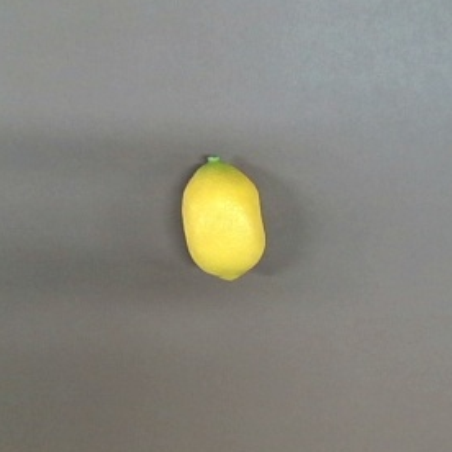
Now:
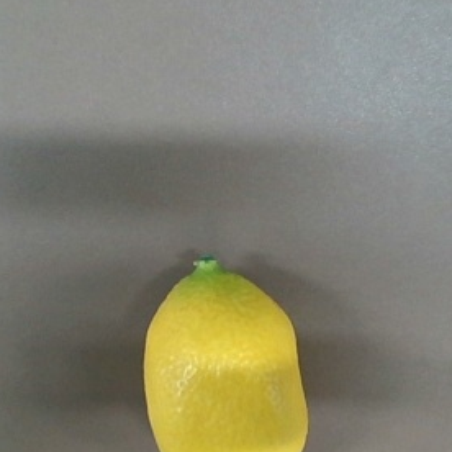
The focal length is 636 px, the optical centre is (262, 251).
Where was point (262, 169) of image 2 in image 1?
[244, 110]
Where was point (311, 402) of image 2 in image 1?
[269, 240]
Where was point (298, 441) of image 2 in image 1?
[261, 244]
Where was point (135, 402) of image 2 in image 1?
[172, 239]
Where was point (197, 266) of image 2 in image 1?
[209, 159]
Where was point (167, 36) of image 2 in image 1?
[195, 39]
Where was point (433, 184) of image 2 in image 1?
[333, 120]
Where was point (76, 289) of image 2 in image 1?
[142, 175]
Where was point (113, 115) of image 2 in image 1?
[166, 80]
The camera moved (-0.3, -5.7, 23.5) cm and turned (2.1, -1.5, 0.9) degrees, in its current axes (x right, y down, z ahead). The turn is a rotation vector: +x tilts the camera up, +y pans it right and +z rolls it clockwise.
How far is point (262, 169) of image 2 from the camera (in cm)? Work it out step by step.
In image 1: (244, 110)
Lens distortion: small
Without the rotation = (244, 110) rotated by (-2.1, 1.5, -0.9) degrees = (259, 134)
Parallax in y = 134 - 169 = -35 px
Pixels from centre = 134 - 251 = -117 px
Depth = (focal length * move down - pixels from centre * move ahead) / parallax = (636 * (-5.7) - (-117) * 23.5) / (-35) = (-3625.2 - (-2749.5)) / (-35) = -875.7 / (-35) = 25.0 cm
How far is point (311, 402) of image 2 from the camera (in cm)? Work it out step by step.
In image 1: (269, 240)
Lens distortion: small
Without the rotation = (269, 240) rotated by (-2.1, 1.5, -0.9) degrees = (286, 263)
Parallax in y = 263 - 402 = -139 px
Pixels from centre = 263 - 251 = 12 px
Depth = (focal length * move down - pixels from centre * move ahead) / parallax = (636 * (-5.7) - 12 * 23.5) / (-139) = (-3625.2 - 282) / (-139) = -3907.2 / (-139) = 28.1 cm
